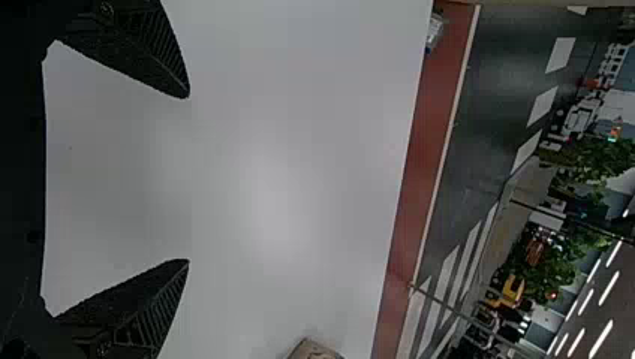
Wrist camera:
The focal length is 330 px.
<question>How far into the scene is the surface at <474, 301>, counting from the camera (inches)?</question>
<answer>About 294.5 in from the camera.</answer>
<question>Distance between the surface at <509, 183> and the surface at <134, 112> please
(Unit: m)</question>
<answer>About 7.141 m apart.</answer>
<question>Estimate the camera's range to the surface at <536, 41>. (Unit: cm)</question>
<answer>About 418.8 cm from the camera.</answer>
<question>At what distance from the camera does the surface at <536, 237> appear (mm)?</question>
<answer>It's about 9896 mm away.</answer>
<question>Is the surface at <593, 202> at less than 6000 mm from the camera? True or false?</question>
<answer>False</answer>
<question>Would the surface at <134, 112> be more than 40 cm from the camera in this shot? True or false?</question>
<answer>False</answer>
